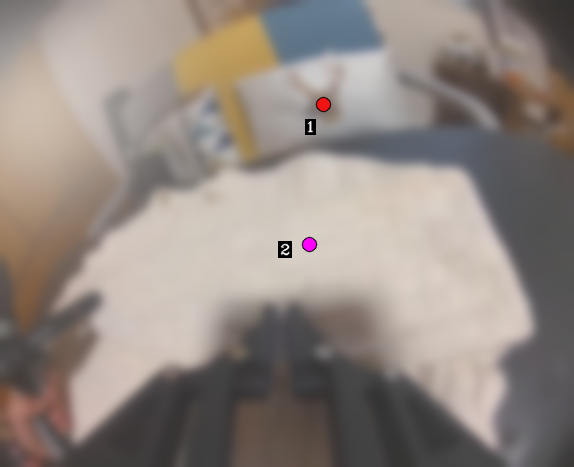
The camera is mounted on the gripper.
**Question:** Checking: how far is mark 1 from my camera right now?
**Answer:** About 50.4cm.

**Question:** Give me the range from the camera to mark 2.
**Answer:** About 13.6cm.

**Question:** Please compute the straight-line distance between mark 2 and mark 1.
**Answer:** About 55.2cm.

